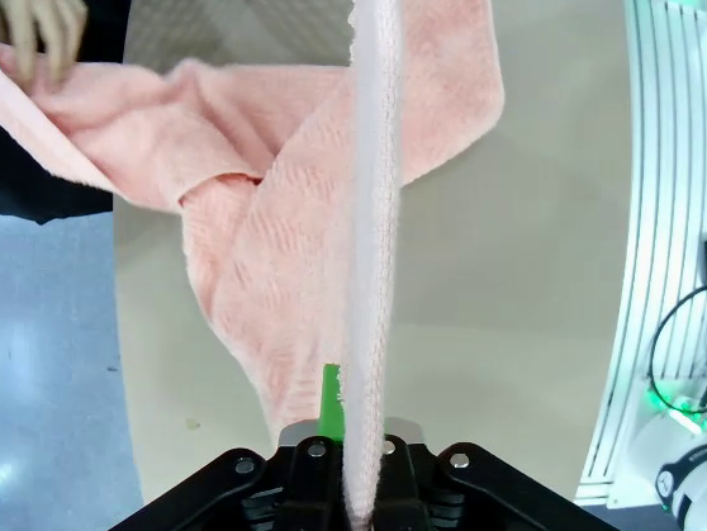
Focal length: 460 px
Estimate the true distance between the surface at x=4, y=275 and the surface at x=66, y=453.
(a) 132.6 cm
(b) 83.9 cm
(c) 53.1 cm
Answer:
b
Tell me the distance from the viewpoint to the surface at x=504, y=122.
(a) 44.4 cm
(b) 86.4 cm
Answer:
a
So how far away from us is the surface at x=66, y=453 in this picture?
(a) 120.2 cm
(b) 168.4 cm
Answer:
b
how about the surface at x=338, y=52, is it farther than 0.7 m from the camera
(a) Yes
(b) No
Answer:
b
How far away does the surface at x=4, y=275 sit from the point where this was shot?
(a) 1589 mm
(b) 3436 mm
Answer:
a
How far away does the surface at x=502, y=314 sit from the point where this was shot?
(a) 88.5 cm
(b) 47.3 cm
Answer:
b
